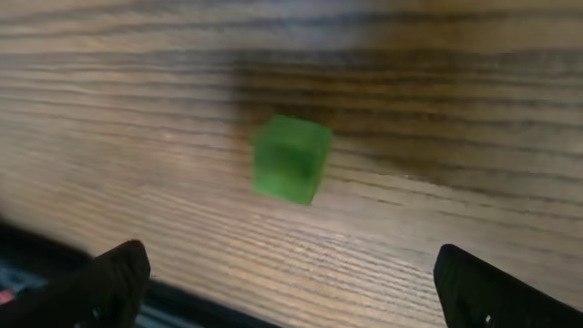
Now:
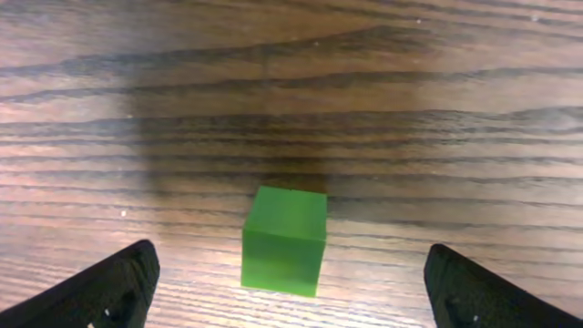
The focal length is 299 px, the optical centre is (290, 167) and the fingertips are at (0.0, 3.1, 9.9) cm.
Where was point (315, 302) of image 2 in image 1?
[318, 233]
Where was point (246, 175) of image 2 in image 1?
[263, 105]
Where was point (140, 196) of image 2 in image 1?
[181, 120]
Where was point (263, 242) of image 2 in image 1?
[269, 151]
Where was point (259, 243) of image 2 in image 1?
[266, 152]
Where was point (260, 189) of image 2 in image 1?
[273, 117]
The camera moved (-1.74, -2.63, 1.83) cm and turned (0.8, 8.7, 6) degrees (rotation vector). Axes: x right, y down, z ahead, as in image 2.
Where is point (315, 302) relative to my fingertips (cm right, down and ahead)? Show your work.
In image 1: (318, 233)
Lens distortion: small
With the camera's turn undone = (318, 233) rotated by (-0.8, -8.7, -6) degrees = (280, 236)
Disparity in y = 236 - 302 = -66 px
Pixels from centre = 236 - 167 = 69 px
Depth = (focal length * move down - pixels from centre * move ahead) / disparity = (299 * (-2.63) - 69 * 1.83) / (-66) = (-786.37 - 126.27) / (-66) = -912.64 / (-66) = 13.8 cm
Right of the camera = (x - centre x) * depth / focal length = (315 - 290) * 13.8 / 299 = 1.2 cm
Down from the camera = (y - centre y) * depth / focal length = (302 - 167) * 13.8 / 299 = 6.2 cm
From the fingertips = (right, down, depth) - fingertips = (1.2, 6.2, 13.8) - (0.0, 3.1, 9.9) = (1.2, 3.1, 3.9) cm
Between the fingers? no
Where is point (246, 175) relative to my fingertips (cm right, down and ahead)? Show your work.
In image 1: (263, 105)
Lens distortion: small
With the camera's turn undone = (263, 105) rotated by (-0.8, -8.7, -6) degrees = (210, 113)
Disparity in y = 113 - 175 = -62 px
Pixels from centre = 113 - 167 = -54 px
Depth = (focal length * move down - pixels from centre * move ahead) / disparity = (299 * (-2.63) - (-54) * 1.83) / (-62) = (-786.37 - (-98.82)) / (-62) = -687.55 / (-62) = 11.1 cm
Right of the camera = (x - centre x) * depth / focal length = (246 - 290) * 11.1 / 299 = -1.6 cm
Down from the camera = (y - centre y) * depth / focal length = (175 - 167) * 11.1 / 299 = 0.3 cm
From the fingertips = (right, down, depth) - fingertips = (-1.6, 0.3, 11.1) - (0.0, 3.1, 9.9) = (-1.6, -2.8, 1.2) cm
Between the fingers? no
